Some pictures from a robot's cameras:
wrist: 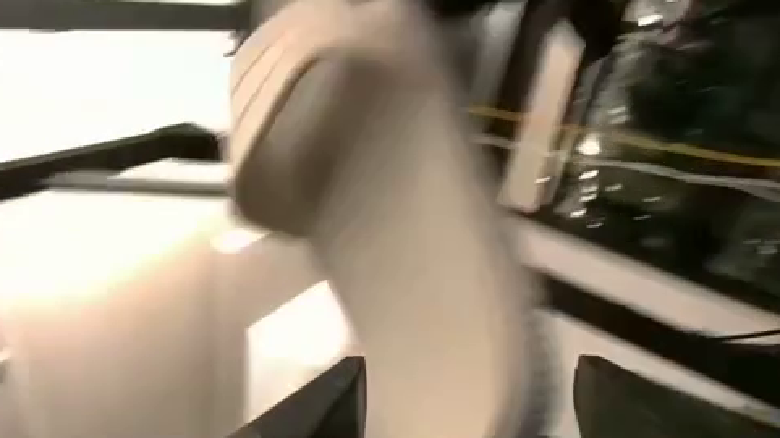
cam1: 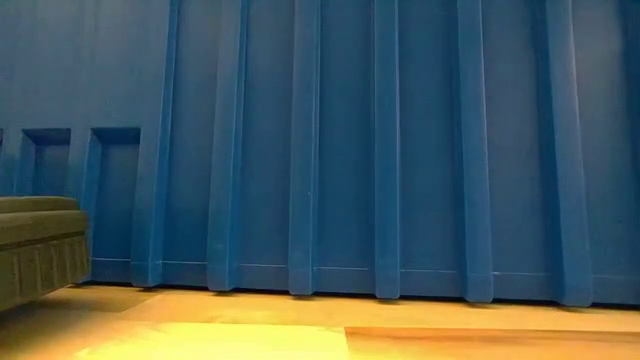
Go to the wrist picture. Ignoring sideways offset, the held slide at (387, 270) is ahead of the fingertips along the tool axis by 9.4 centimetres.
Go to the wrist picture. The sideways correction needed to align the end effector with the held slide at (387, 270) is 2.6 centimetres to the left.
